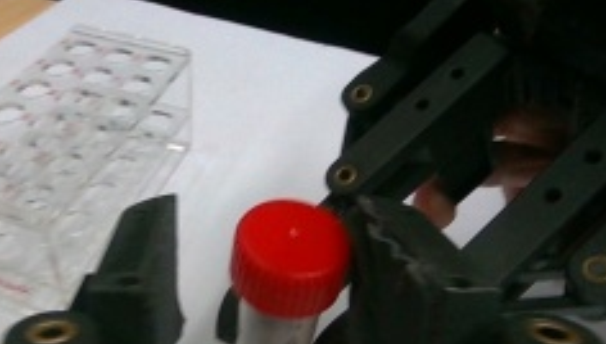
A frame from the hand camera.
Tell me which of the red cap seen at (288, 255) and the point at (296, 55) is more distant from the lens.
the point at (296, 55)
